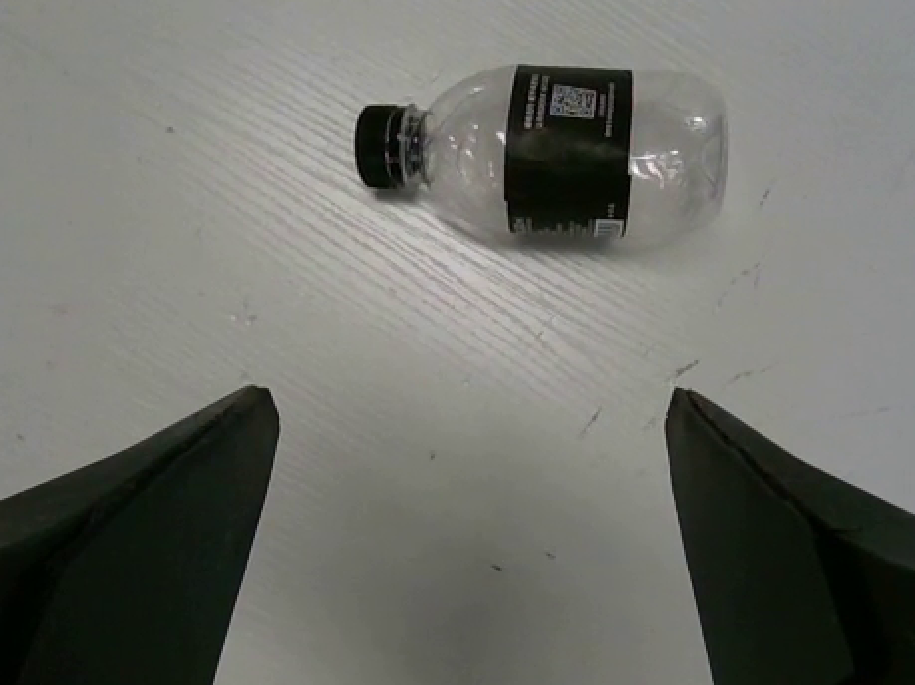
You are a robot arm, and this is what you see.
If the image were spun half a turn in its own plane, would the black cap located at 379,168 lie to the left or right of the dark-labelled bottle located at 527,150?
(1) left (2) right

2

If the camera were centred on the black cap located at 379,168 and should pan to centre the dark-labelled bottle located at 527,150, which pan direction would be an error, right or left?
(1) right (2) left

2

